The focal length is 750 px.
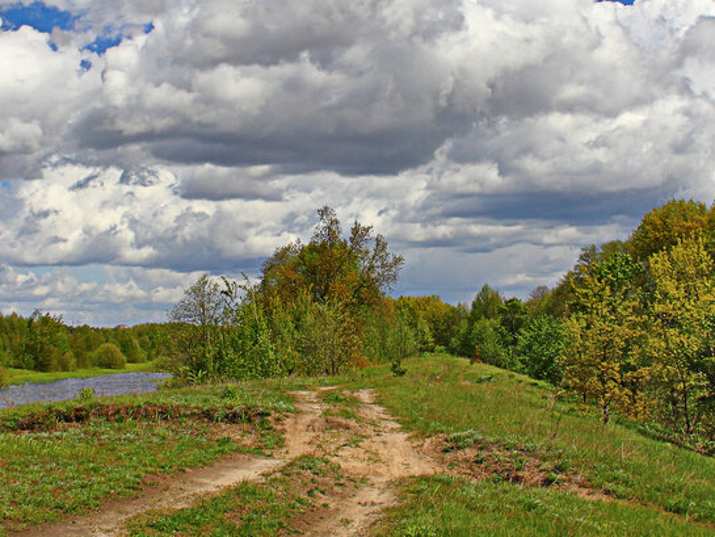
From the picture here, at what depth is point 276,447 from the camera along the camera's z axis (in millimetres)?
20639

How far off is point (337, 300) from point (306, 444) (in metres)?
43.8

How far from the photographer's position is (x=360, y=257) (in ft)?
240

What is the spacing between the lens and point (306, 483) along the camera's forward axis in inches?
655

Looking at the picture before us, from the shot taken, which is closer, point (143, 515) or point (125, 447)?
point (143, 515)

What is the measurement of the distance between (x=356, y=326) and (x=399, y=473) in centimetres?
4540

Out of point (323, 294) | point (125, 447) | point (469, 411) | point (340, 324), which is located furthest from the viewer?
point (323, 294)

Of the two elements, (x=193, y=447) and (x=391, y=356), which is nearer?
(x=193, y=447)

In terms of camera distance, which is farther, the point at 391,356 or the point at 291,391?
the point at 391,356

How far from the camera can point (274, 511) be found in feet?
45.7

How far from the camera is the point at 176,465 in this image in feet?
55.2

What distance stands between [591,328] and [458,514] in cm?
2561

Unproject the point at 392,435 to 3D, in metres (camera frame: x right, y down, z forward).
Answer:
(1.13, 4.95, 23.37)

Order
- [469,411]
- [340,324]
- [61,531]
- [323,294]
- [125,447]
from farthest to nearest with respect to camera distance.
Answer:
[323,294] > [340,324] > [469,411] > [125,447] > [61,531]

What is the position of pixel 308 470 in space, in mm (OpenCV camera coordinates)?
(-1050, 4504, 17682)

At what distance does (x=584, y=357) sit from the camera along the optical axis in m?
37.2

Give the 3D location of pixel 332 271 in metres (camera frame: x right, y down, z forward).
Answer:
(-2.12, 0.06, 69.07)

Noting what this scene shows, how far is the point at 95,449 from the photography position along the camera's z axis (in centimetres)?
1765

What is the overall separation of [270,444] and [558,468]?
746 centimetres

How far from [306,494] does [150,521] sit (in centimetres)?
405

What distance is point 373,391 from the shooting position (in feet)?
114

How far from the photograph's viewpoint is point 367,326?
232ft

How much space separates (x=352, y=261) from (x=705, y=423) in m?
37.5
